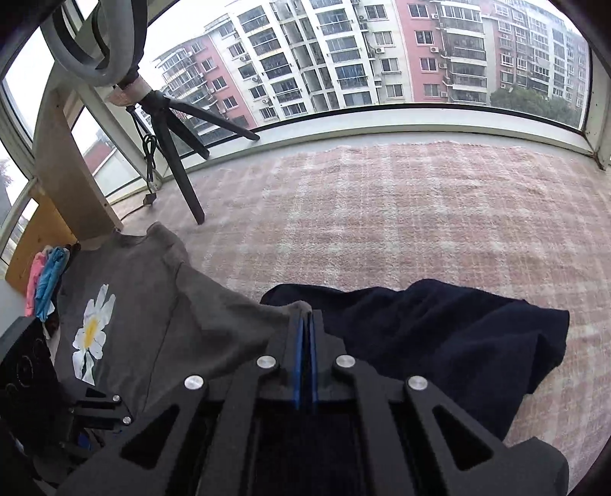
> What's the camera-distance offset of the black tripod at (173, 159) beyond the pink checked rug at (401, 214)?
4.2 cm
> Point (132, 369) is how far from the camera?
19.1 cm
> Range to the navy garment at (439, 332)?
12.0 cm
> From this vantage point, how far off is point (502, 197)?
16.6 cm
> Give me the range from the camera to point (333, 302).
16.4 cm
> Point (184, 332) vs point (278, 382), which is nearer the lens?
Point (278, 382)
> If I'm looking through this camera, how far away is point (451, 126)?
22.3 cm
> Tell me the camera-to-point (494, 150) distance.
19.7 cm
